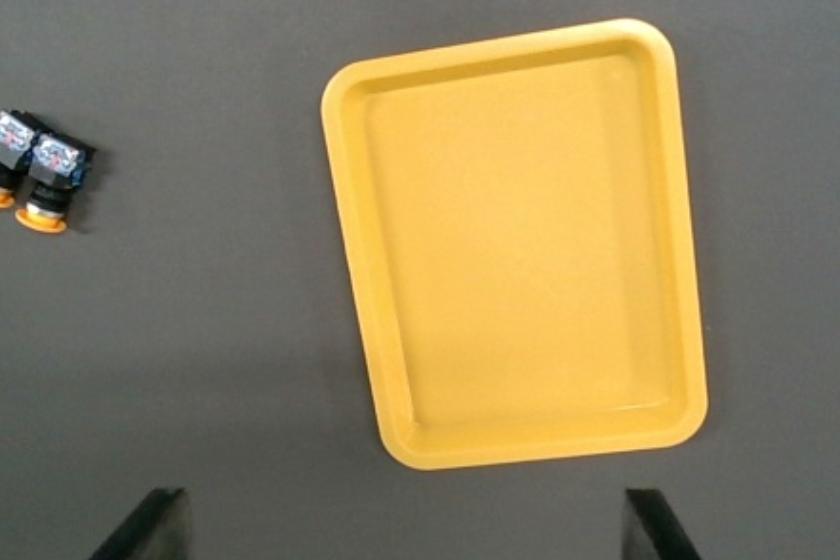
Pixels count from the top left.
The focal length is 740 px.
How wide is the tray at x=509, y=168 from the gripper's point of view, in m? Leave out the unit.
0.266
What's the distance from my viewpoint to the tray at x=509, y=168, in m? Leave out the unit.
0.585
